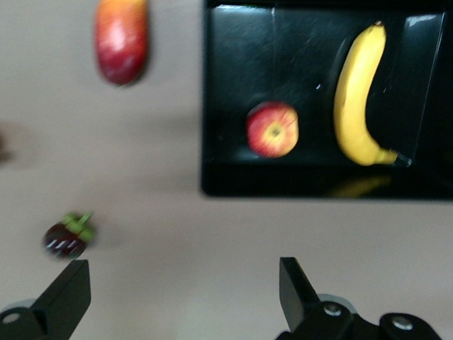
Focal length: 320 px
Is the small dark fruit at (67, 237) on the gripper's right or left side?
left
What's the along-axis gap between the gripper tips and the small dark fruit at (67, 237)?
11.0 in
